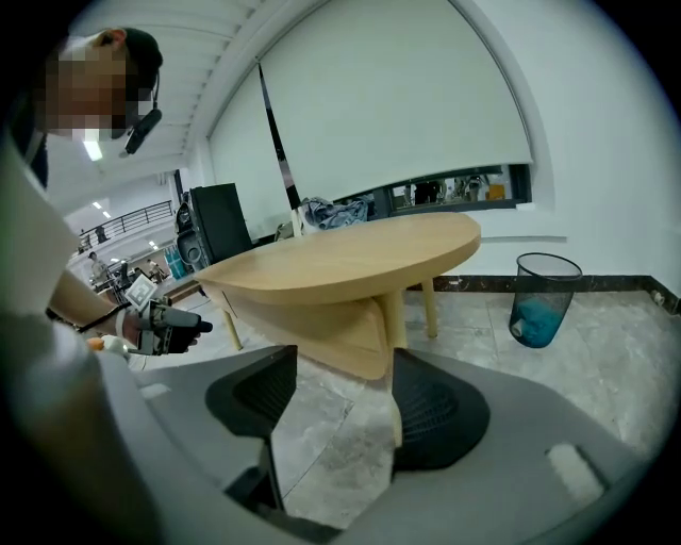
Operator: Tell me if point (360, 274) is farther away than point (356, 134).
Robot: No.
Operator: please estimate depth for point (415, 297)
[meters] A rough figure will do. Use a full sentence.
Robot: The distance from the camera to point (415, 297) comes out to 0.83 meters.
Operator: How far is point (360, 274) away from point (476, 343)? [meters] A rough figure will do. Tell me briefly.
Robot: The distance of point (360, 274) from point (476, 343) is about 0.63 meters.
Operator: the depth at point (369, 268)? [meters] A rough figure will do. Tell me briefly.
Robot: Along the camera's viewing axis, point (369, 268) is 0.11 meters out.
